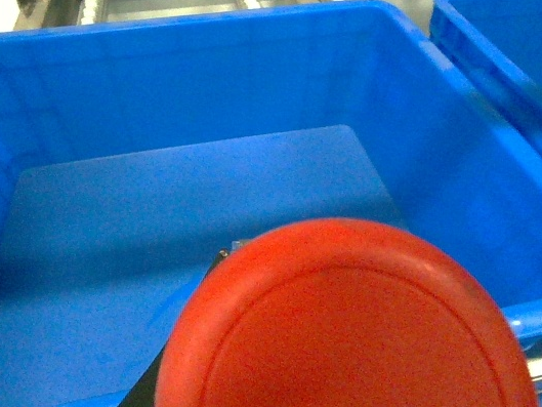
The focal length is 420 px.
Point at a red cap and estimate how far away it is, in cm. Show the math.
Position in the image: (333, 312)
Edges: (182, 313), (501, 313)
Size in pixels = 501 - 182 = 319 px
True size ≈ 5.8 cm
Distance = focal length * true size / size in pixels = 420 * 5.8 / 319 = 7.6 cm
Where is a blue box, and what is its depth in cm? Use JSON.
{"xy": [96, 156], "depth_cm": 45.6}
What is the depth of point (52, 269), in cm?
38.0
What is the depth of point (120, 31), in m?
0.361
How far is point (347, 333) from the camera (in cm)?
7.2
